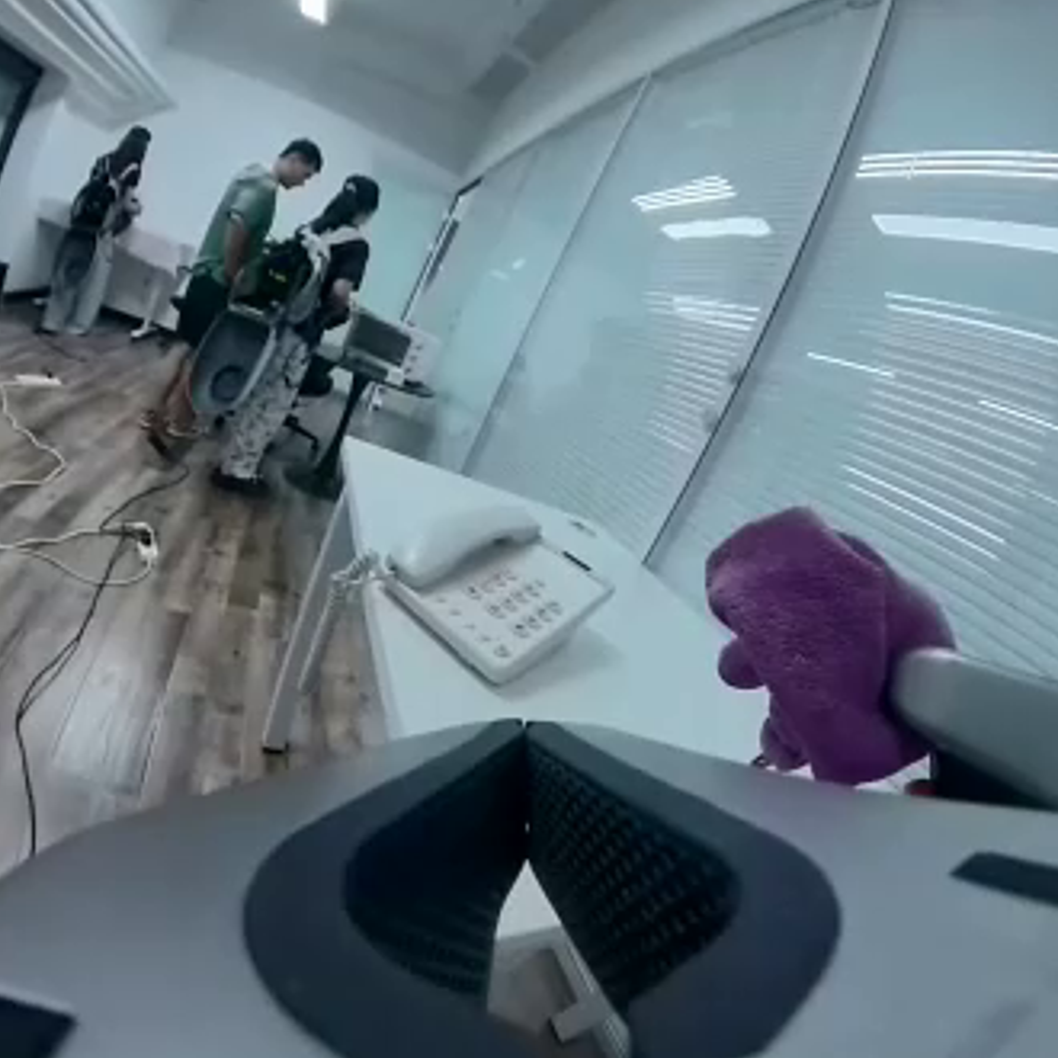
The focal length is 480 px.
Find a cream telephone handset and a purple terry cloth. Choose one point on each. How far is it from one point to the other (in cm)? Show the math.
Cream telephone handset: pixel (479, 575), depth: about 47.5 cm
Purple terry cloth: pixel (822, 617), depth: about 12.3 cm
Offset across the image: about 14.1 cm
Depth offset = 47.5 - 12.3 = 35.2 cm
Total distance = sqrt(offset across the image^2 + depth offset^2) = sqrt(14.1^2 + 35.2^2) = 37.9 cm
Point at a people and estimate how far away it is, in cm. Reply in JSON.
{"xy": [110, 200], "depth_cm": 230.0}
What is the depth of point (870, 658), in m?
0.116
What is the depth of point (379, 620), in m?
0.393
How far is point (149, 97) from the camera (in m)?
2.856
